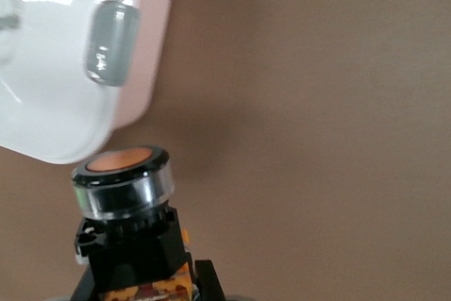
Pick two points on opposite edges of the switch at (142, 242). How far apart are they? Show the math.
Real size ≈ 3.6 cm
Endpoints: (76, 257), (180, 234)
Size in the image = √((180 - 76)² + (257 - 234)²) = 107 px
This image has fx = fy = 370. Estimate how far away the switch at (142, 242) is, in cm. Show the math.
Distance from the camera = focal length · real size / size in the image = 370 · 3.6 / 107 = 12.4 cm
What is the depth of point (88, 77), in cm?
30.5
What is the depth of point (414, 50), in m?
0.35
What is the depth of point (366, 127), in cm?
37.3
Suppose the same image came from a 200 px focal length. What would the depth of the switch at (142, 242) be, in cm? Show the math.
Distance from the camera = focal length · real size / size in the image = 200 · 3.6 / 107 = 6.7 cm
